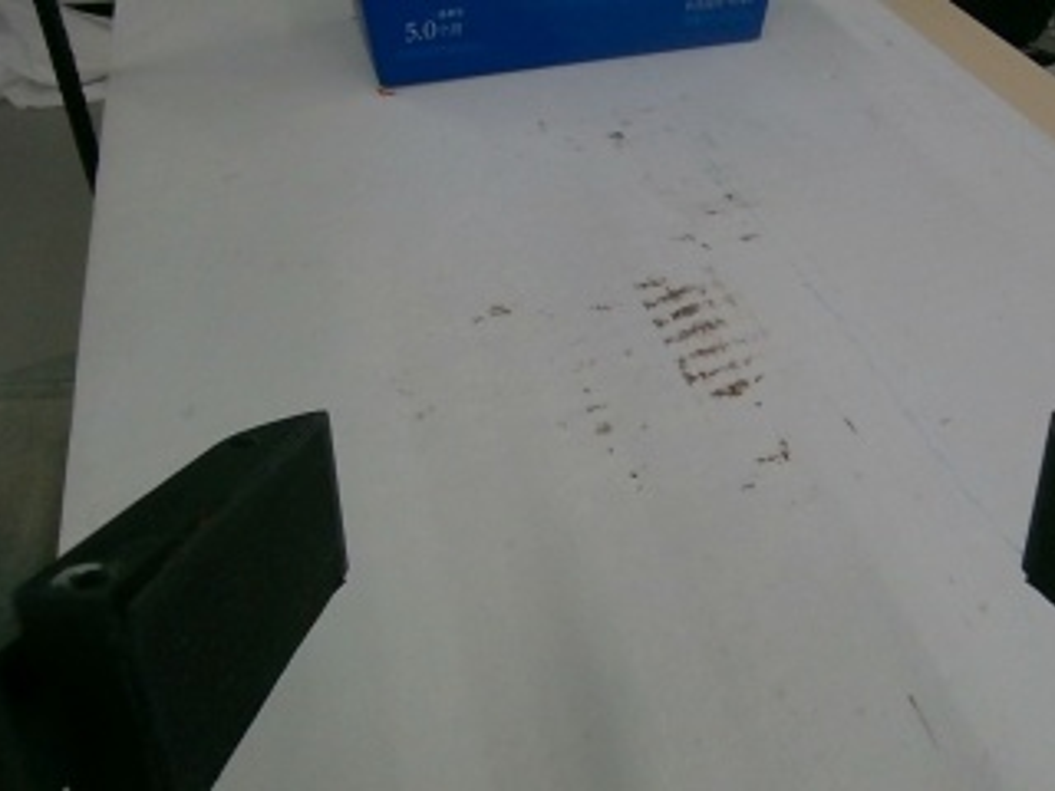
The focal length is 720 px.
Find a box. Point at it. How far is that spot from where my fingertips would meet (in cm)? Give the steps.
Where the fingertips would meet: at (675, 436), depth ~ 11.2 cm
Box: at (565, 34), depth ~ 42.0 cm
Ahead = object depth - fingertip depth = 42.0 - 11.2 = 30.8 cm
Right of the fingertips ~ -4.0 cm
Down from the fingertips ~ -21.8 cm
Distance = sqrt(ahead**2 + right**2 + down**2) = sqrt(30.8**2 + (-4.0)**2 + (-21.8)**2) = 37.9 cm
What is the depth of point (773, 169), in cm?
37.9
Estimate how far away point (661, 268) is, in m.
0.33
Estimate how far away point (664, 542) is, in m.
0.24
